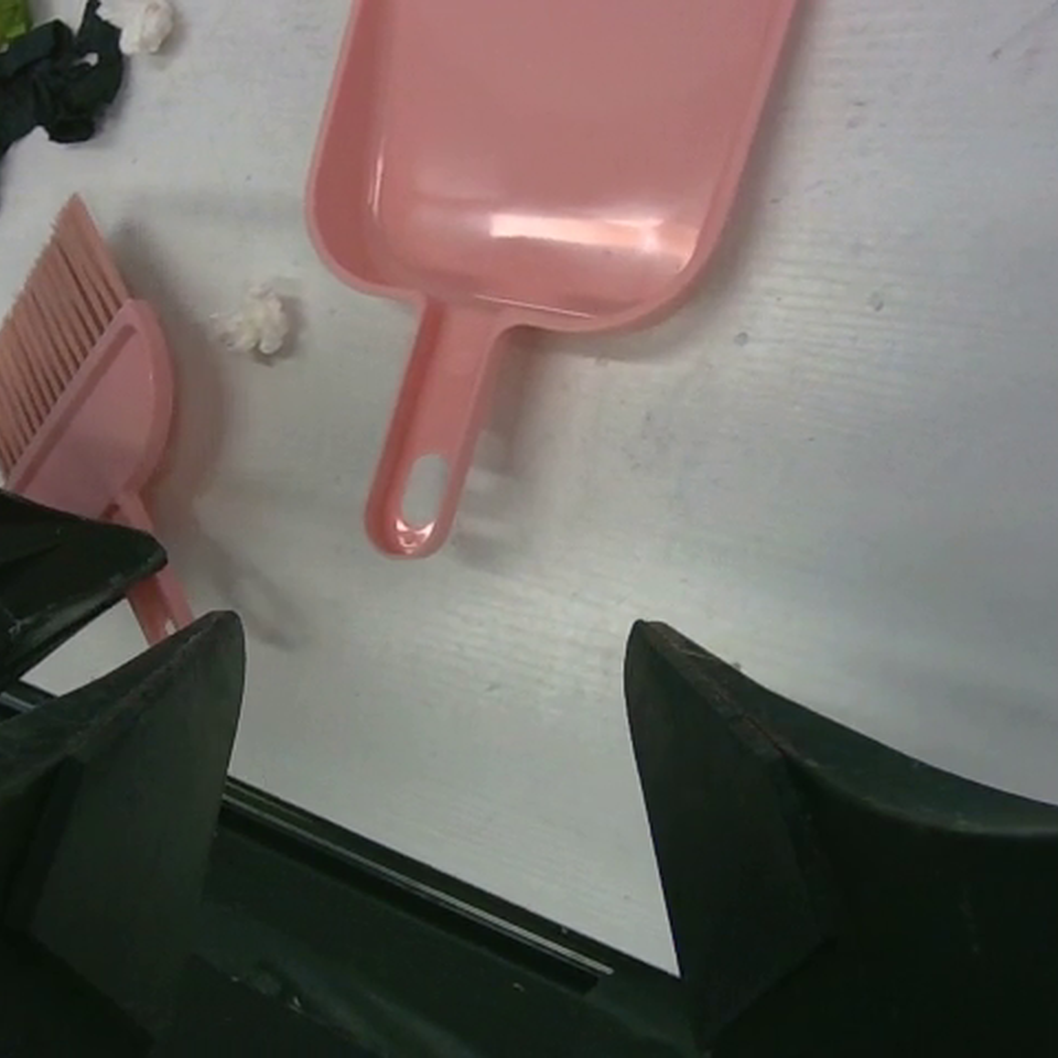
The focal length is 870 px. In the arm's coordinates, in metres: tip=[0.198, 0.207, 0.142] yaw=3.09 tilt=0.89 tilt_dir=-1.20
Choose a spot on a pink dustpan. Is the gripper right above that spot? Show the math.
Pink dustpan: pixel (532, 159)
Spot straight below the gripper: (646, 553)
Offset right in the picture ~ -0.040 m
Offset up in the picture ~ 0.128 m
Picture right, in the arm's axes = (cos(yaw), sin(yaw)) = (cos(3.09), sin(3.09)) = (-0.999, 0.052)
Picture up, in the arm's axes = (-sin(yaw), cos(yaw)) = (-0.052, -0.999)
Move = offset right * picture right + offset up * picture up = -0.040 * (-0.999, 0.052) + 0.128 * (-0.052, -0.999) = (0.033, -0.130) m
Target = tip + move = (0.198, 0.207) + (0.033, -0.130) = (0.231, 0.077) m
Length of the move = sqrt(0.033**2 + (-0.130)**2) = 0.134 m
Lined up (within 0.02 m)? 0.134 >= 0.02, so no
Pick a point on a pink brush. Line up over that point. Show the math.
Pink brush: pixel (71, 386)
Spot straight below the gripper: (646, 553)
Offset right in the picture ~ -0.217 m
Offset up in the picture ~ 0.058 m
Picture right, in the arm's axes = (cos(yaw), sin(yaw)) = (cos(3.09), sin(3.09)) = (-0.999, 0.052)
Picture up, in the arm's axes = (-sin(yaw), cos(yaw)) = (-0.052, -0.999)
Move = offset right * picture right + offset up * picture up = -0.217 * (-0.999, 0.052) + 0.058 * (-0.052, -0.999) = (0.214, -0.069) m
Target = tip + move = (0.198, 0.207) + (0.214, -0.069) = (0.412, 0.138) m
Length of the move = sqrt(0.214**2 + (-0.069)**2) = 0.225 m
Lined up already (within 0.02 m)? 0.225 >= 0.02, so no
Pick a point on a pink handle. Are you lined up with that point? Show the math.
Pink handle: pixel (444, 397)
Spot straight below the gripper: (646, 553)
Offset right in the picture ~ -0.057 m
Offset up in the picture ~ 0.049 m
Picture right, in the arm's axes = (cos(yaw), sin(yaw)) = (cos(3.09), sin(3.09)) = (-0.999, 0.052)
Picture up, in the arm's axes = (-sin(yaw), cos(yaw)) = (-0.052, -0.999)
Move = offset right * picture right + offset up * picture up = -0.057 * (-0.999, 0.052) + 0.049 * (-0.052, -0.999) = (0.054, -0.052) m
Target = tip + move = (0.198, 0.207) + (0.054, -0.052) = (0.252, 0.155) m
Length of the move = sqrt(0.054**2 + (-0.052)**2) = 0.075 m
Lined up (within 0.02 m)? 0.075 >= 0.02, so no
